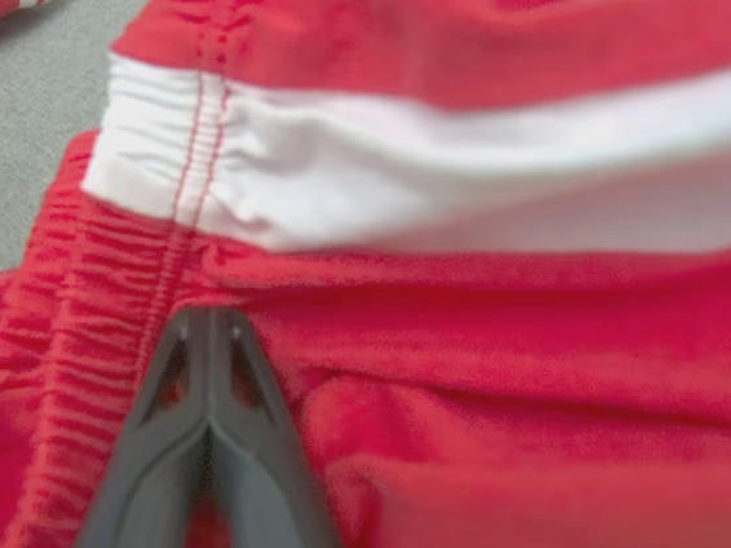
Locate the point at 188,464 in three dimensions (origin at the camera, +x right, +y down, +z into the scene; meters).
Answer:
(-0.020, 0.022, 0.070)

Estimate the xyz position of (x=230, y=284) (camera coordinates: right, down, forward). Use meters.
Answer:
(-0.020, 0.001, 0.092)

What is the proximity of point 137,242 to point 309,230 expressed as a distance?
0.025 meters

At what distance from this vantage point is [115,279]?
88 mm

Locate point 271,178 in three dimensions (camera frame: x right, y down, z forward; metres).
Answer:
(-0.014, -0.014, 0.094)

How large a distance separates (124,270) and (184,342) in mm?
15

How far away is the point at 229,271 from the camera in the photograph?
0.092 m

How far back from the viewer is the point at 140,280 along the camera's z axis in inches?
3.52

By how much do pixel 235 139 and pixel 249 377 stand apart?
0.112 feet

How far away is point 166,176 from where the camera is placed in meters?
0.088

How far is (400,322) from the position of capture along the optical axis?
10.0 centimetres

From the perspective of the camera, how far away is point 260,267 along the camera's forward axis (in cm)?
9.3

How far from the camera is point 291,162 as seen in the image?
0.309ft

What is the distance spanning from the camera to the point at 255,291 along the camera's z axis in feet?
0.307

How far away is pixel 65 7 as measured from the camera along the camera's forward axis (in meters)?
0.246
